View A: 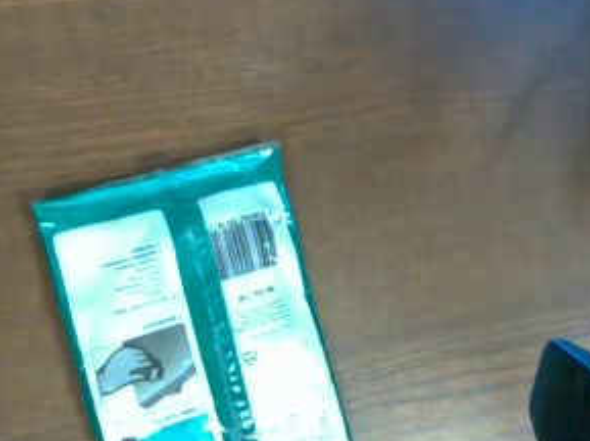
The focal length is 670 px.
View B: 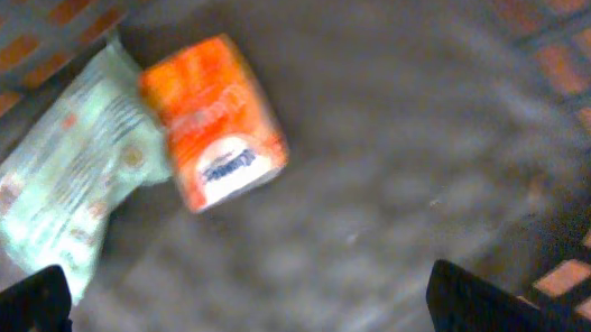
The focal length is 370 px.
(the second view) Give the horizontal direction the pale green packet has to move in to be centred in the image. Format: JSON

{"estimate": "right"}

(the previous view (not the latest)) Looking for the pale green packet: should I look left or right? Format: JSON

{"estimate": "left"}

